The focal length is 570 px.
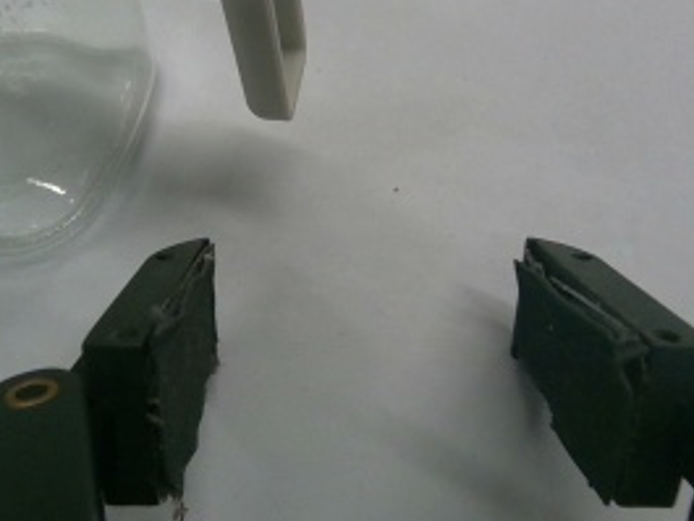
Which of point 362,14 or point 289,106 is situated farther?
point 362,14

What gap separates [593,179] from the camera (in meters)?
0.13

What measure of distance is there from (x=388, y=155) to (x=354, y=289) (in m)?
0.04

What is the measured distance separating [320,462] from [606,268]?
5.6 cm

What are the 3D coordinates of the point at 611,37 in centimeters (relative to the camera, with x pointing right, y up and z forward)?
(7.2, 6.1, 15.6)

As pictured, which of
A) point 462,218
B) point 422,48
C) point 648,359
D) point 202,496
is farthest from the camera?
point 422,48

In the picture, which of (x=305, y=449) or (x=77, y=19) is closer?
(x=305, y=449)

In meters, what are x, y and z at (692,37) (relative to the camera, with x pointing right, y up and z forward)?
(0.094, 0.061, 0.157)

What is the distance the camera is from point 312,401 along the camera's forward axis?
10.4 cm

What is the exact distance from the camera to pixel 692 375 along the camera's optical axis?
66 millimetres

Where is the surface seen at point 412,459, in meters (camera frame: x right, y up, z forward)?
(0.011, -0.035, 0.100)

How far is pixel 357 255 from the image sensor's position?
120 millimetres

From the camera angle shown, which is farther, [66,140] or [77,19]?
[77,19]

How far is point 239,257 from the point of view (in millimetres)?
119

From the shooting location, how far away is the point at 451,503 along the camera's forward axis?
0.319ft

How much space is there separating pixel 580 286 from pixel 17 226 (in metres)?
0.11

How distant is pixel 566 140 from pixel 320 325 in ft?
0.25

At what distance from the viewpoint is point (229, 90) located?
0.14 meters

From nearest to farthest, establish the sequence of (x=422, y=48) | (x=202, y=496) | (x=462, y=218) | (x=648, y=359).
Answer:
(x=648, y=359), (x=202, y=496), (x=462, y=218), (x=422, y=48)

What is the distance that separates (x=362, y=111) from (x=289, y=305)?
0.06 metres

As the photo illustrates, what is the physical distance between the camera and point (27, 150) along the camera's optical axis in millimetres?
132

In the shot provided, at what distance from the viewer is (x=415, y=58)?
150 mm

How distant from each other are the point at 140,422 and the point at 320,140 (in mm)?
87
